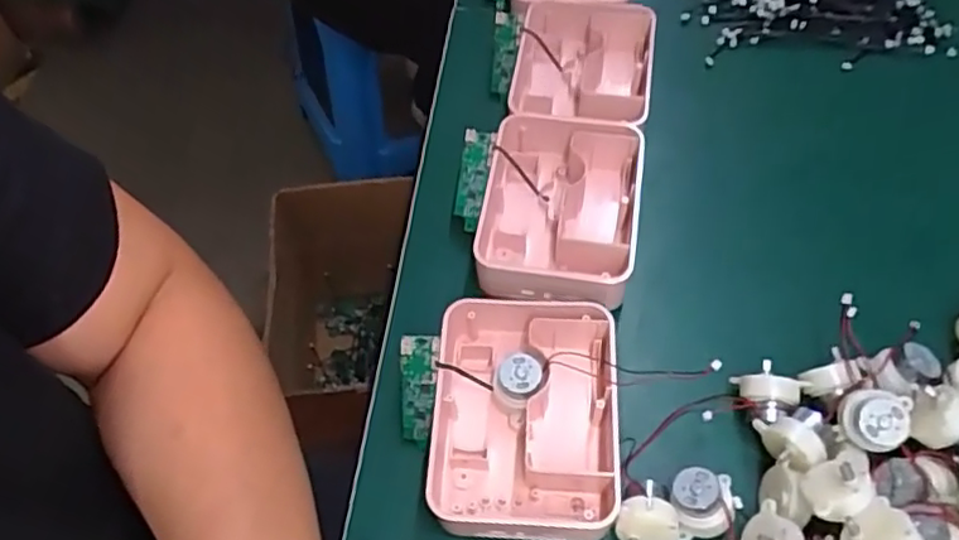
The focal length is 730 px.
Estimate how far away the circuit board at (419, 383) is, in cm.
42.2
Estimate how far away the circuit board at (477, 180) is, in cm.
50.2
